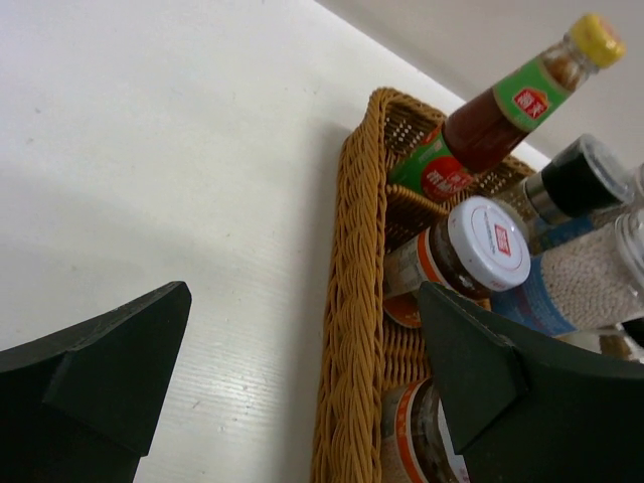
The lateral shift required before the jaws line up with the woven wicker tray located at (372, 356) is 4 cm right.
